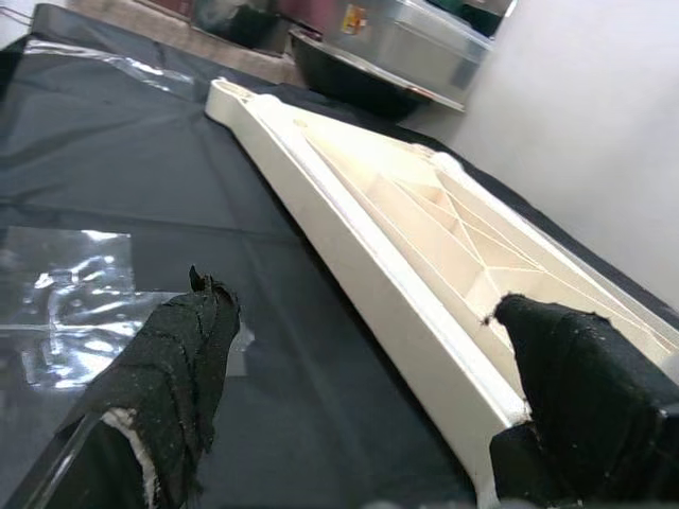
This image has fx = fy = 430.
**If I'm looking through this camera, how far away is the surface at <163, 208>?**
30.0 cm

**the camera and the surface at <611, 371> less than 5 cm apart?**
No

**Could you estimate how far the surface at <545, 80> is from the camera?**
85.1 cm

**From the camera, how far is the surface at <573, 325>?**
7.7 cm

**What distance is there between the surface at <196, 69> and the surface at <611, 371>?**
69.9 cm

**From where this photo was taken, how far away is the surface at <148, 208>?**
29.2 cm

